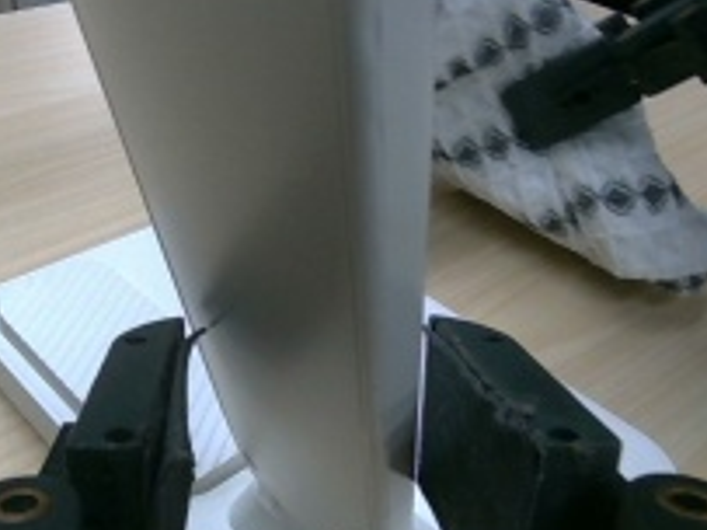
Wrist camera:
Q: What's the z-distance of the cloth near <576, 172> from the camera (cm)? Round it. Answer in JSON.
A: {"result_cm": 27}
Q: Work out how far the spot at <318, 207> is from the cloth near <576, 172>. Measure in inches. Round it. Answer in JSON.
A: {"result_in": 8}
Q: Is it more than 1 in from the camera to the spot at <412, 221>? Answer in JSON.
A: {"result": true}
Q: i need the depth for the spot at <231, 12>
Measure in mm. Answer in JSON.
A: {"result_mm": 61}
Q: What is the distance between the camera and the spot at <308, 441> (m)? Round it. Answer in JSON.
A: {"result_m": 0.10}
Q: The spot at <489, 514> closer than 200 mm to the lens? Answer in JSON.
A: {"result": true}
